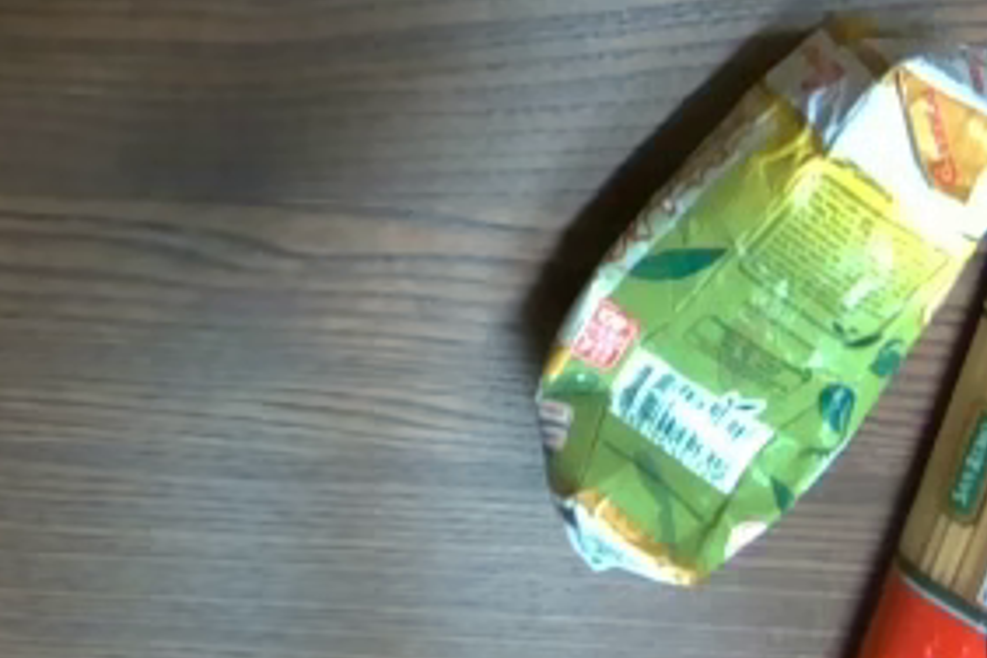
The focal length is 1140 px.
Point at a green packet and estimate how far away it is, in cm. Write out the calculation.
Pixel: (775, 274)
Edge pixels: (653, 203), (882, 387)
Span in the image = √((882 − 653)² + (387 − 203)²) = 294 px
Physical span ≈ 6.5 cm
Depth = focal length × physical span ÷ span in the image = 1140 × 6.5 ÷ 294 = 25.2 cm
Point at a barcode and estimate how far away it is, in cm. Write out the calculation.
Pixel: (705, 428)
Edge pixels: (629, 372), (753, 457)
Span in the image = √((753 − 629)² + (457 − 372)²) = 150 px
Physical span ≈ 3.5 cm
Depth = focal length × physical span ÷ span in the image = 1140 × 3.5 ÷ 150 = 26.6 cm
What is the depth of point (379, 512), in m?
0.317
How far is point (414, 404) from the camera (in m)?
0.307
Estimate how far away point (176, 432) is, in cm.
30.9
